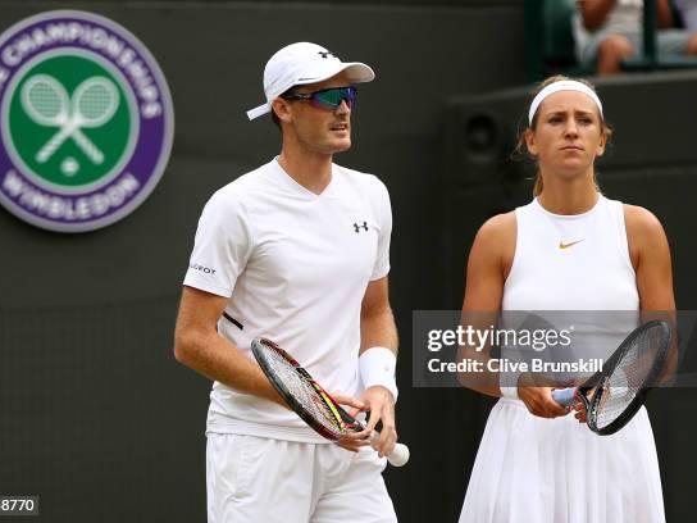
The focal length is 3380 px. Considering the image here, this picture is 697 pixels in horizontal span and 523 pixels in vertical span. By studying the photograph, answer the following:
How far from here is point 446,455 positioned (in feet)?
50.7

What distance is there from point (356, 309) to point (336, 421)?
0.85 m

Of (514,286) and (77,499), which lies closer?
(514,286)

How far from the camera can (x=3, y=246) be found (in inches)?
550

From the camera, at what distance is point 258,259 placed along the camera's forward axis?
9234 millimetres

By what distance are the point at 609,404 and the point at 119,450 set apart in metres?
5.83

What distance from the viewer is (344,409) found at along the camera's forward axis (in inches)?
355

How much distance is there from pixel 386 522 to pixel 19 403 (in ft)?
16.2

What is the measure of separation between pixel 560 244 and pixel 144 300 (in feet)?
16.0

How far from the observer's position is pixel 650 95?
46.4 ft

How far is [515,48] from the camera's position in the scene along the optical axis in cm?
1548

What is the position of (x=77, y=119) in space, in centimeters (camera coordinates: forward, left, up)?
(1408, 113, 59)

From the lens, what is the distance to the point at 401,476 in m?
15.4

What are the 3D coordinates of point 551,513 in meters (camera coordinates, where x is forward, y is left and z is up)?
(9.51, -0.57, -0.71)

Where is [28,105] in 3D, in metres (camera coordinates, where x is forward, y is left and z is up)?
(13.91, 1.31, 0.64)

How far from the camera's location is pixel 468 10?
15.4 metres

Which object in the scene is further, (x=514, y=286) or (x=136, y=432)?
(x=136, y=432)

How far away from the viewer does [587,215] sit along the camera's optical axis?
32.3ft

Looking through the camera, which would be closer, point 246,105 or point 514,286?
point 514,286

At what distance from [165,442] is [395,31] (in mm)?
2148

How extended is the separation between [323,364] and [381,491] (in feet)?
1.54
